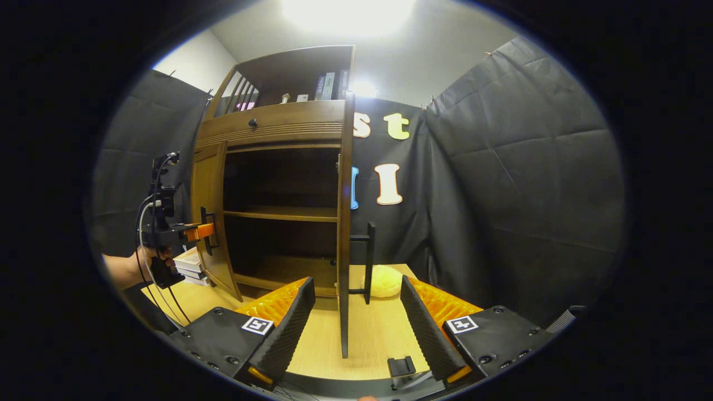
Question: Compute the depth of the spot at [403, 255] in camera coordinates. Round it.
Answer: 1.3 meters

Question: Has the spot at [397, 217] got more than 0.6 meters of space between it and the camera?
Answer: yep

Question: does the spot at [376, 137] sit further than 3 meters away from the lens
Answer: nope

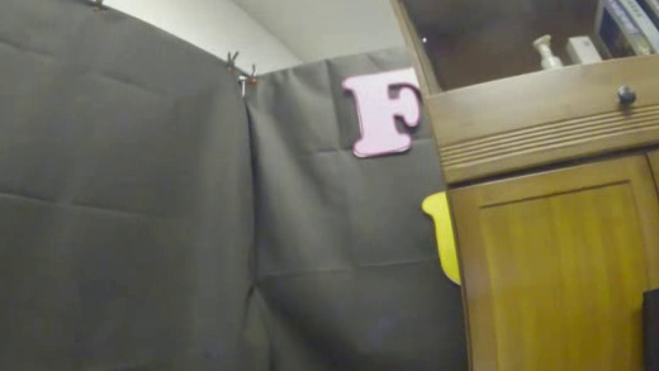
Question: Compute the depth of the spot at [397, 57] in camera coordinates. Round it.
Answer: 1.5 meters

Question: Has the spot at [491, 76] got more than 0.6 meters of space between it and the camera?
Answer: yep

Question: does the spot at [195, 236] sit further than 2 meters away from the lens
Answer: nope

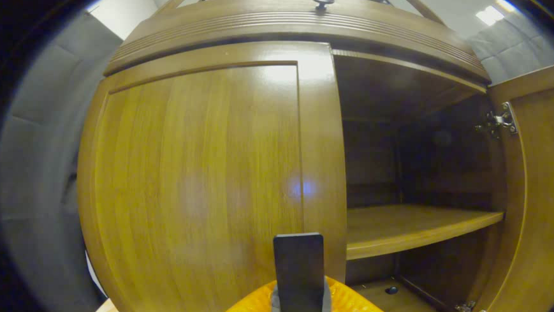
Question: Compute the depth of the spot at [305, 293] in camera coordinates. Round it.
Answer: 0.1 meters

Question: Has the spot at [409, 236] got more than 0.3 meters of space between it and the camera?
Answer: nope

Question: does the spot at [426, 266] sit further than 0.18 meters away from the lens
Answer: yep

